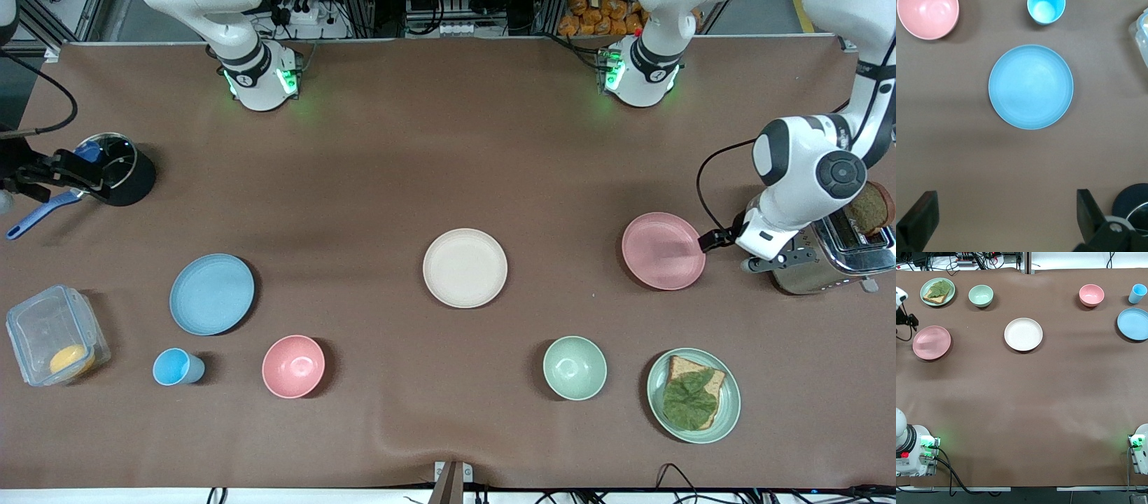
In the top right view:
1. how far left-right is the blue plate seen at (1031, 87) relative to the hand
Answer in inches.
Right: 1.3 inches
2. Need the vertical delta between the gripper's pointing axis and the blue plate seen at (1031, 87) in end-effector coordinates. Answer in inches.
Up: 2.4 inches
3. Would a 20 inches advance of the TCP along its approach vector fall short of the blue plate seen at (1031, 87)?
No
